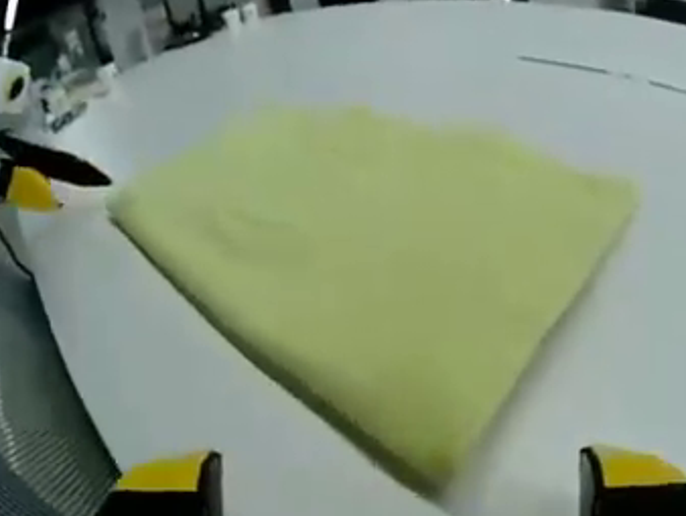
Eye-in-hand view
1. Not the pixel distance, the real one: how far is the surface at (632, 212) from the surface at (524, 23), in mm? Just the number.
654
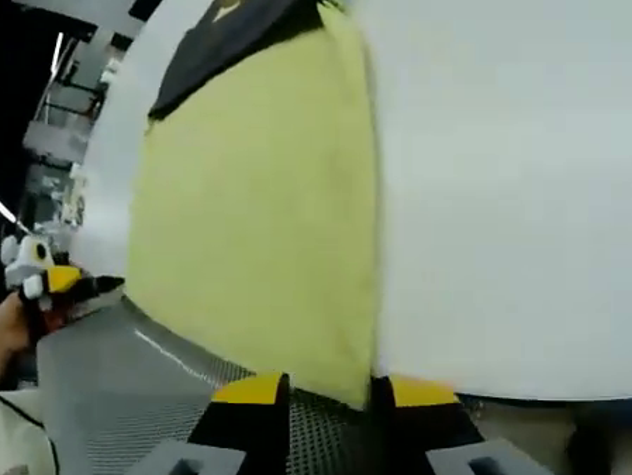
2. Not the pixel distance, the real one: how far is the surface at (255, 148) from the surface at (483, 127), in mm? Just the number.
143
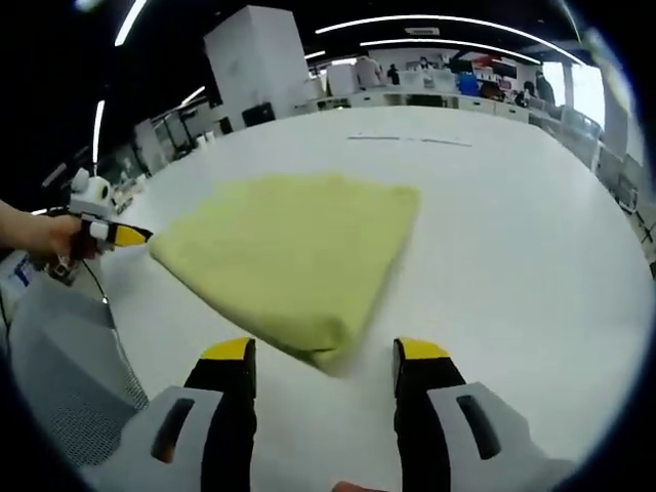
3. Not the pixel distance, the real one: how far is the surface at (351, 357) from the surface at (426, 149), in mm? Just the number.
382
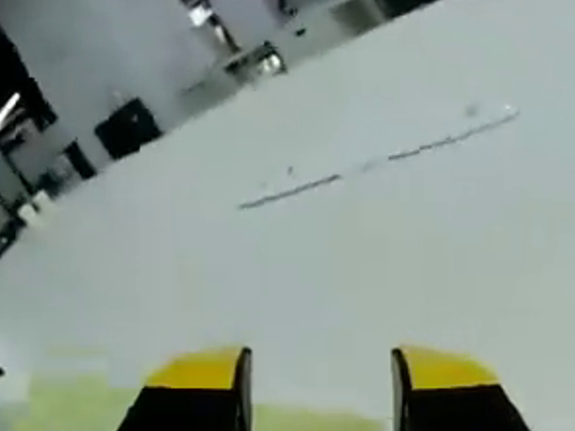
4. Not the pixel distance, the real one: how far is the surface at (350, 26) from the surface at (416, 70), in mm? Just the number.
1986
